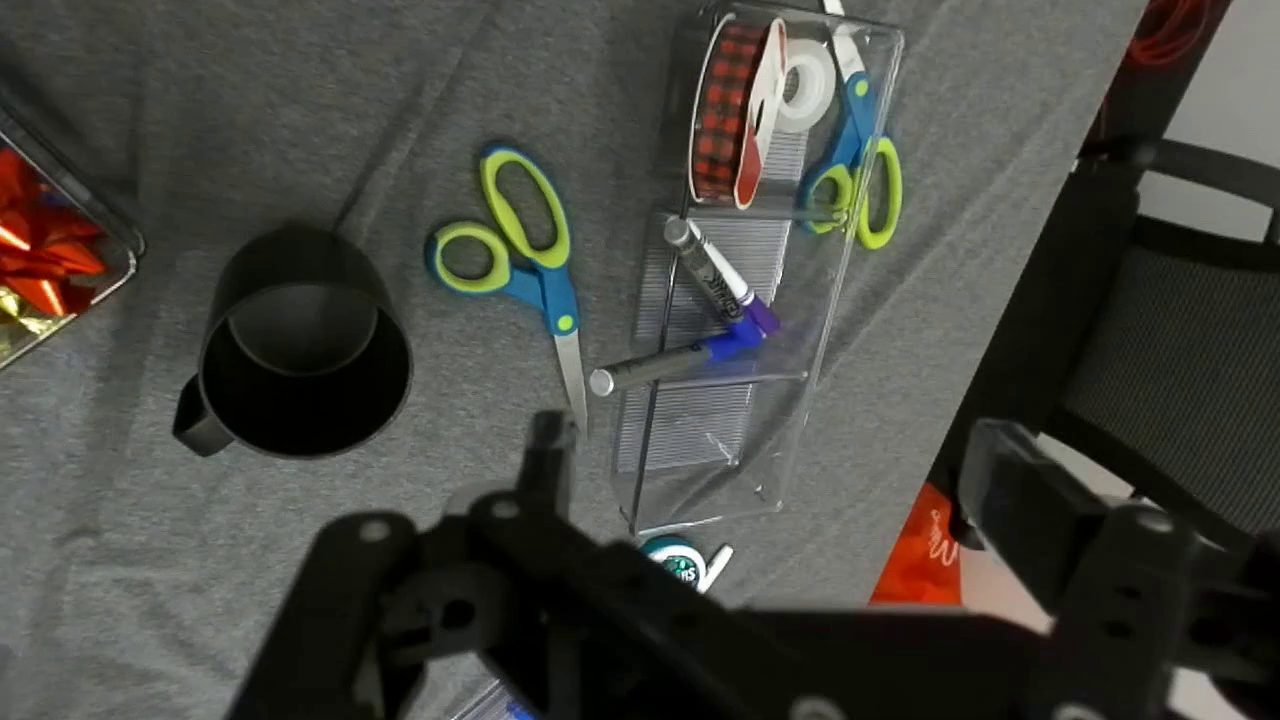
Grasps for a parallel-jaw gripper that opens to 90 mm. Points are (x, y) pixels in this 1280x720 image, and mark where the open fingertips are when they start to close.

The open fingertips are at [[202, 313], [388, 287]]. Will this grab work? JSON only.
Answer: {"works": true}

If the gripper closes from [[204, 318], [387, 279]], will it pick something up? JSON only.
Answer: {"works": true}

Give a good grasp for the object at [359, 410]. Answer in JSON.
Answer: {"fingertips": [[201, 308], [388, 288]]}

